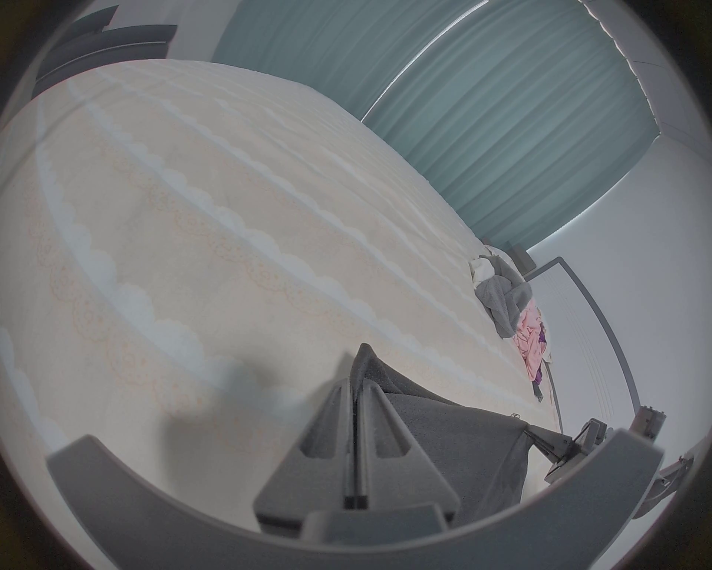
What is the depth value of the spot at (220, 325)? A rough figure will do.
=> Roughly 8 cm.
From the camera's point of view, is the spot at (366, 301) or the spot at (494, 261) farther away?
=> The spot at (494, 261).
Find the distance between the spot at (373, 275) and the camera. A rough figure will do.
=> Roughly 17 cm.
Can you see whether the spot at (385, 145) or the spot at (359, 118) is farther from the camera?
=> The spot at (359, 118).
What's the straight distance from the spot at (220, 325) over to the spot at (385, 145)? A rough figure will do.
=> Roughly 100 cm.
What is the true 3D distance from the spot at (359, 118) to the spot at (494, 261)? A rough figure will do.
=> Roughly 131 cm.
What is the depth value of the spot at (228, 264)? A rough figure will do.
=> Roughly 10 cm.
